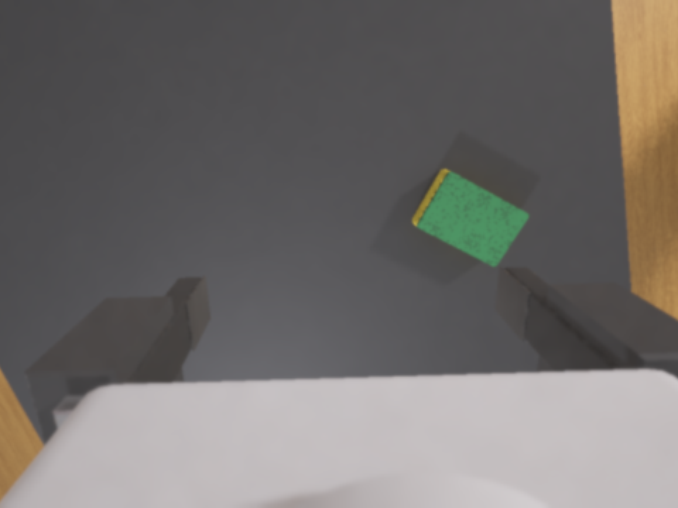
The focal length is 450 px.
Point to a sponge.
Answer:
(469, 218)

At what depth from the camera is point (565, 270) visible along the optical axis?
1.683 feet

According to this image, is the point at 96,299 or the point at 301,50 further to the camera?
the point at 96,299

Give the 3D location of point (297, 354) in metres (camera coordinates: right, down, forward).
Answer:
(-0.049, 0.118, 0.521)

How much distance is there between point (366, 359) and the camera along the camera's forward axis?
0.529 m

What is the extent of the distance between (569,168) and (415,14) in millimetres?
224

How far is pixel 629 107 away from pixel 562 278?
113.8 centimetres

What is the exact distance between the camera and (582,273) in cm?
51.6

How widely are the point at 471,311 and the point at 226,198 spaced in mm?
301

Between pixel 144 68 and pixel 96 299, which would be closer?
pixel 144 68

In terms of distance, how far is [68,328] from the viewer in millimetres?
490

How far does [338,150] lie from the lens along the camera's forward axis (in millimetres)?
454

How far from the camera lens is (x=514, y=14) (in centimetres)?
42.9

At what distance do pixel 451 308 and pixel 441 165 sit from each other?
6.42 inches

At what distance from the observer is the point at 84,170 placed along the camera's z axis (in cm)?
44.1

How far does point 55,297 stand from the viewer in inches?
18.82

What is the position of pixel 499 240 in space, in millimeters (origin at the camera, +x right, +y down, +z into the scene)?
(165, -14, 468)
